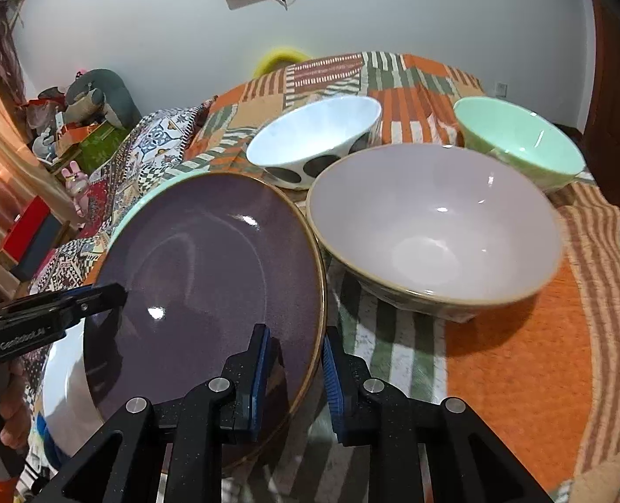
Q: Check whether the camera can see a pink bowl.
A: Yes
